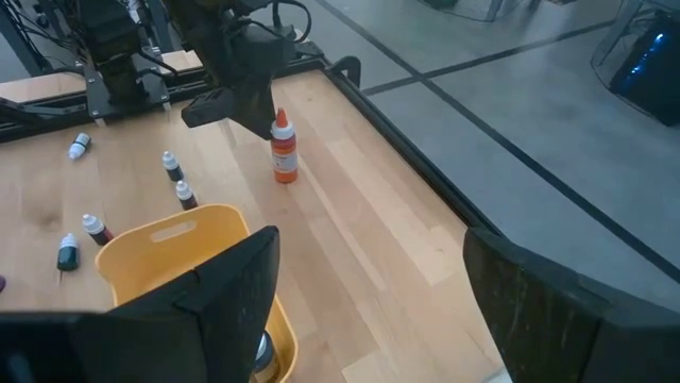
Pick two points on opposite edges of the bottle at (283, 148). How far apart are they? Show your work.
Real span ~ 10.8 cm
Opposite edges: (281, 108), (286, 182)
Apparent span = sqrt((286 - 281)**2 + (182 - 108)**2) = 74 px
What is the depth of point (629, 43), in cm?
263.2
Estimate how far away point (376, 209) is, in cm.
48.8
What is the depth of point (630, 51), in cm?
231.4
